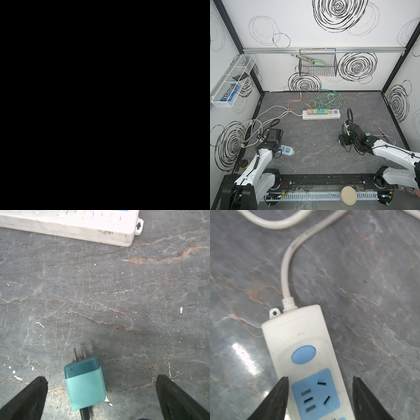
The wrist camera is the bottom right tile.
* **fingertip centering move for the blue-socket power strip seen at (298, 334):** 1.6 cm to the left, 3.1 cm up
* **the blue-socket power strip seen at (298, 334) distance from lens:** 9.5 cm
